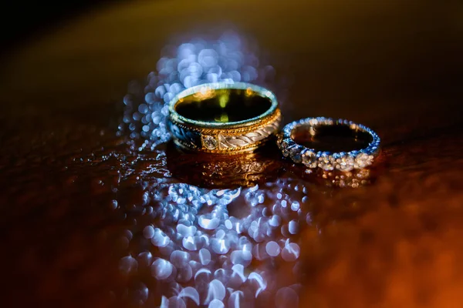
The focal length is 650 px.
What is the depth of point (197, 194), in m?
0.117
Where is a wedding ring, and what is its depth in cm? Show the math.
Pixel: (223, 118)
Edges: (167, 122), (280, 114)
Apparent size = sqrt((280 - 167)^2 + (122 - 114)^2) = 113 px
Real size ≈ 2.3 cm
Depth = focal length * real size / apparent size = 650 * 2.3 / 113 = 13.2 cm
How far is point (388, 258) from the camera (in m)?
0.104
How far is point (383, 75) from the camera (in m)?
0.158
